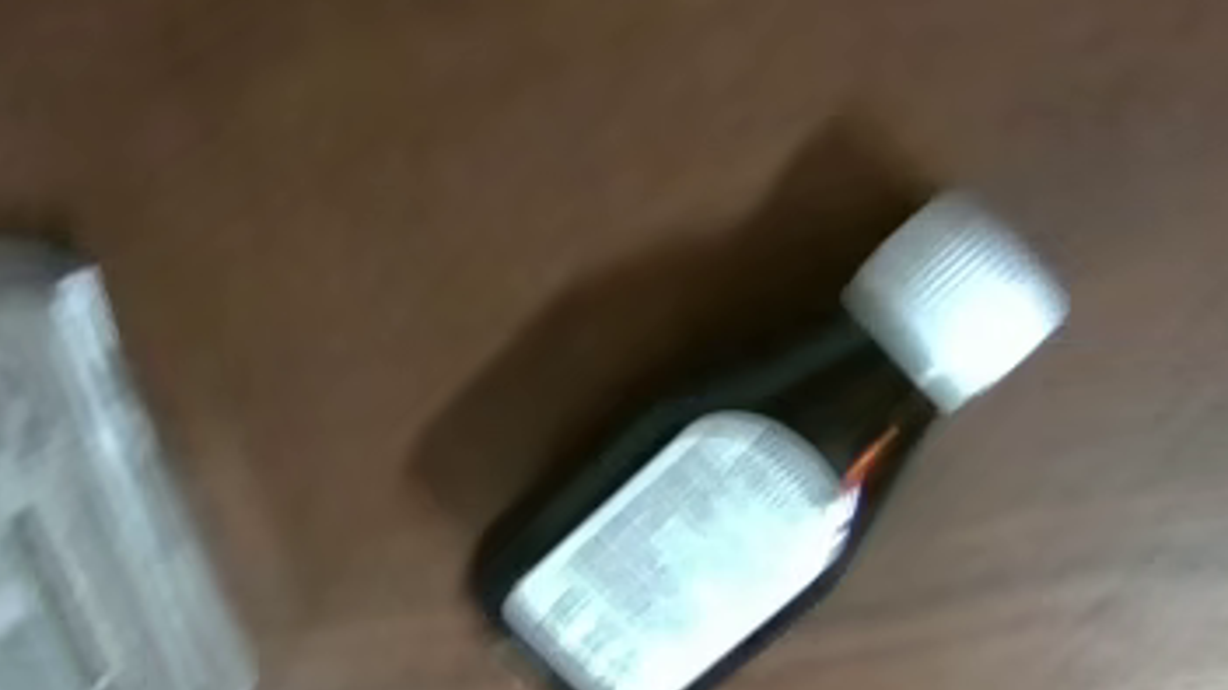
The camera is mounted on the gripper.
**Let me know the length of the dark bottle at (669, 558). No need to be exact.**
Somewhere around 11 centimeters.

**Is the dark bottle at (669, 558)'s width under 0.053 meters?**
Yep.

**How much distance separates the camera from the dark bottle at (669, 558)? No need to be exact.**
It's about 20 centimeters away.

